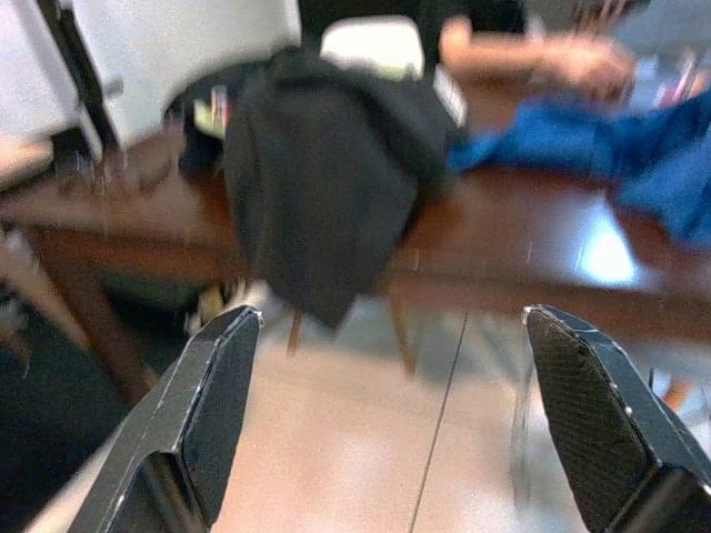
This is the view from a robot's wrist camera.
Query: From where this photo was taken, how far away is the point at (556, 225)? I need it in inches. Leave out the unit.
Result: 16.5
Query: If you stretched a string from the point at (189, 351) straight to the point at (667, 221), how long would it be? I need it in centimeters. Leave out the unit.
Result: 43.7
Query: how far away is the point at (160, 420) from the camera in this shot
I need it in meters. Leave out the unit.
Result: 0.070
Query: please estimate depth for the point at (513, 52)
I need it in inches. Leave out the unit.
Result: 33.4
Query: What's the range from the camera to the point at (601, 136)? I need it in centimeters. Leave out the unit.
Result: 49.1
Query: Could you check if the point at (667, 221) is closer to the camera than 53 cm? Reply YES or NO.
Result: YES.
